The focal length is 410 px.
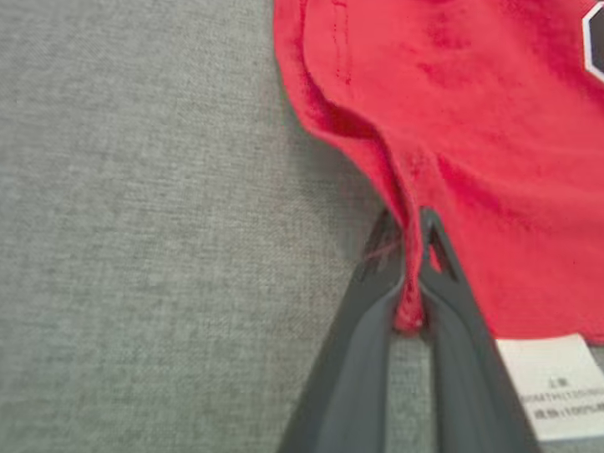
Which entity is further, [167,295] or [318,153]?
[318,153]

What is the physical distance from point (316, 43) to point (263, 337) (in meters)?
0.11

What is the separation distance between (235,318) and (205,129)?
0.193 ft

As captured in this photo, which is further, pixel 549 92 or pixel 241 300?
pixel 549 92

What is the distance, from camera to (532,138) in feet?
0.50

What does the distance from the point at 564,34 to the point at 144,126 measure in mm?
185

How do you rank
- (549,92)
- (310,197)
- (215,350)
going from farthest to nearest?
(549,92) → (310,197) → (215,350)

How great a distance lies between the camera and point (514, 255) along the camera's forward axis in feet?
0.42

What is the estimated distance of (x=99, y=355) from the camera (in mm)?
103

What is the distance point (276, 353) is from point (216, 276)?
25 millimetres

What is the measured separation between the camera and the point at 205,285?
0.365ft

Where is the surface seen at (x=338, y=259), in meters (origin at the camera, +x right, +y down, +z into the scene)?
(0.011, 0.009, 0.118)

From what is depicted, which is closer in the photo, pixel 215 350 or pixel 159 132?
pixel 215 350

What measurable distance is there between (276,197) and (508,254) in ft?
0.26

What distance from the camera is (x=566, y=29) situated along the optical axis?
0.17 m

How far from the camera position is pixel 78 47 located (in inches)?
5.54

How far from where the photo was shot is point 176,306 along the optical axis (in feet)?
0.36

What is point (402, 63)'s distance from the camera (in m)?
0.16

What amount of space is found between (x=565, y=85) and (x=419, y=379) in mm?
154

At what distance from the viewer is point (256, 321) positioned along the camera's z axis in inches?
4.29

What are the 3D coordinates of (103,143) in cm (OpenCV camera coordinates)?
(-5.5, -2.4, 12.6)

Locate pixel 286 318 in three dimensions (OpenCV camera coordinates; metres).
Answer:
(-0.004, 0.023, 0.110)

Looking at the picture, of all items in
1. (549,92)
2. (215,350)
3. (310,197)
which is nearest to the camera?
(215,350)
